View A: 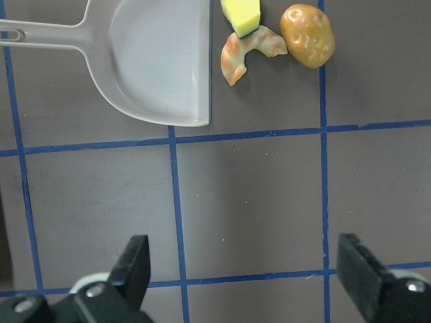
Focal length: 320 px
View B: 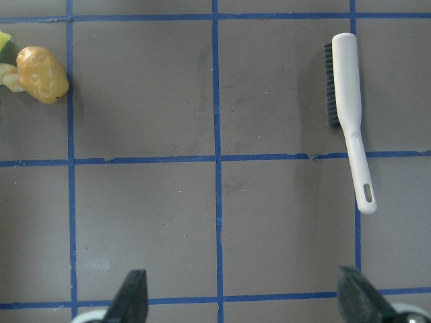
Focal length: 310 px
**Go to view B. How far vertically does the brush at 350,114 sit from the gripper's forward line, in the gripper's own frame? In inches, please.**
Up: 3.8 inches.

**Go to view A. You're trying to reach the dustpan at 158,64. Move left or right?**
Left.

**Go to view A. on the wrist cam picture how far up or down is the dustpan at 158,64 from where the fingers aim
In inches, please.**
Up: 4.6 inches.

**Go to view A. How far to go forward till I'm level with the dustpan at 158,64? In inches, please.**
Around 13.7 inches.

